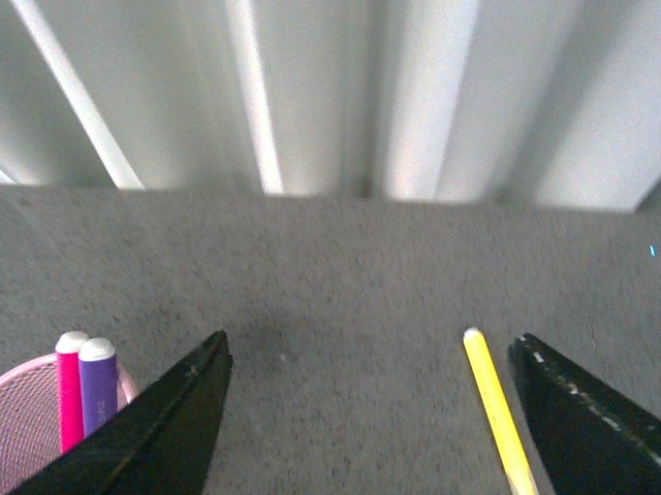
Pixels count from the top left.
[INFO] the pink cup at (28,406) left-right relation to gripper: left
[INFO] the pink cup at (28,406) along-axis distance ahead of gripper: 6 cm
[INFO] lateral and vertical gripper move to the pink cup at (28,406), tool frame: left: 16 cm; down: 10 cm
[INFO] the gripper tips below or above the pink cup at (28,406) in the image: above
